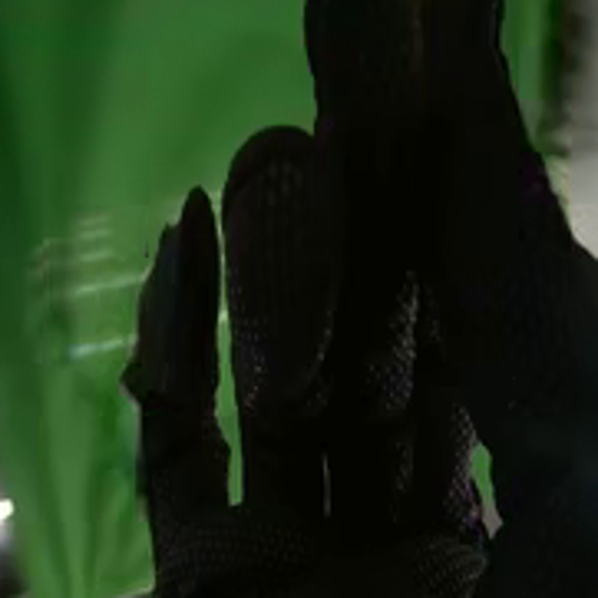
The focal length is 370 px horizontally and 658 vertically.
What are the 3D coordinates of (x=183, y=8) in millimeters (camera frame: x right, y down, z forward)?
(-348, -493, 1138)

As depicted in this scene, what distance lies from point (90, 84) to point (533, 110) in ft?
4.751

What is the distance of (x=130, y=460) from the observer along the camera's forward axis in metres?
1.281

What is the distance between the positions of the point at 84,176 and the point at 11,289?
0.927ft

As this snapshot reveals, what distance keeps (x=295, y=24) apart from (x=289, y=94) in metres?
0.122

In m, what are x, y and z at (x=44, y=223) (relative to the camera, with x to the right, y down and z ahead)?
(-0.767, -0.129, 1.144)

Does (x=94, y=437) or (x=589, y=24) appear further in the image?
(x=589, y=24)

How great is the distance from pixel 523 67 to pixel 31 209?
1600 millimetres

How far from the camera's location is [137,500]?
4.294 ft

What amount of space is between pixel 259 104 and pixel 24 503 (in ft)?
3.418

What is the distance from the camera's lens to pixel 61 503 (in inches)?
48.94

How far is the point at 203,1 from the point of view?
1144mm

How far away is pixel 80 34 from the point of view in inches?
43.40

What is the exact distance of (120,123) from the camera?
3.786 ft

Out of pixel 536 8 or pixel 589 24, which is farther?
pixel 589 24

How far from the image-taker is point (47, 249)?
1152 millimetres

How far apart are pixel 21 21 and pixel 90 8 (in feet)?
0.604

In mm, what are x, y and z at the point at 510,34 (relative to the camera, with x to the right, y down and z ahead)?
(710, -499, 1228)

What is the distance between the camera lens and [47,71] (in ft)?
3.610

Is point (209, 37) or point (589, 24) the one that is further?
point (589, 24)

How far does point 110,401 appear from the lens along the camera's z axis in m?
1.242
